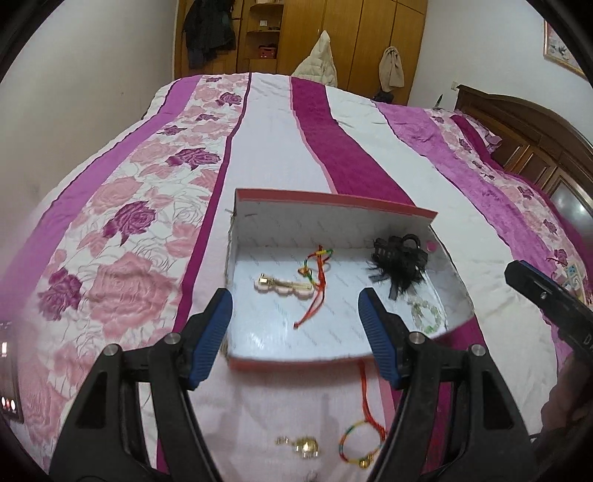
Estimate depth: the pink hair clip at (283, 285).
~24.3 cm

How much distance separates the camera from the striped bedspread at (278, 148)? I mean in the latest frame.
~53.2 cm

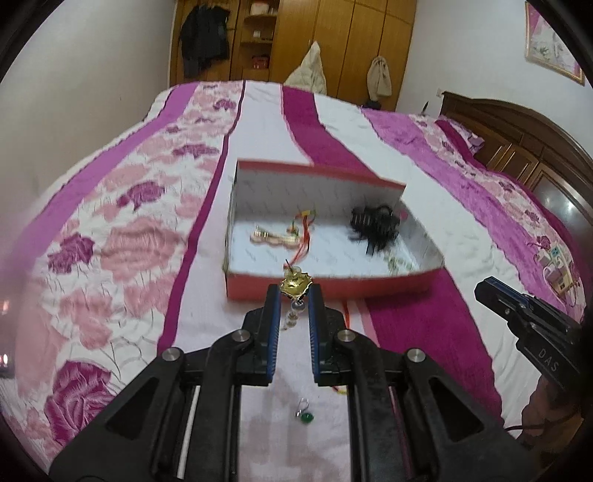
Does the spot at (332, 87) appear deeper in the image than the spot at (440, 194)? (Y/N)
Y

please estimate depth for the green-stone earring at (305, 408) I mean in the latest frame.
~15.2 cm

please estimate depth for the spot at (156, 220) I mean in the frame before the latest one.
~28.2 cm

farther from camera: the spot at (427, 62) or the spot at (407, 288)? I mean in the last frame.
the spot at (427, 62)

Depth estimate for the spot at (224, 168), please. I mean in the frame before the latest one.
~41.6 cm

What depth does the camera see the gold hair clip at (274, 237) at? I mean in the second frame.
~29.9 cm

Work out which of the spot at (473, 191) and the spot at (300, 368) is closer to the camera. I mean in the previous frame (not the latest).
the spot at (300, 368)

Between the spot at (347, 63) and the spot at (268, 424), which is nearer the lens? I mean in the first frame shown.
the spot at (268, 424)

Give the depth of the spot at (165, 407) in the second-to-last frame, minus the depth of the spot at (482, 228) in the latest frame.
-40.8 cm

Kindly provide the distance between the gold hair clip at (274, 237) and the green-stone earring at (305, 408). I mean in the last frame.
~20.8 cm

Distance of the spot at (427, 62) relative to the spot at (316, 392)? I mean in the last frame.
~285.7 cm

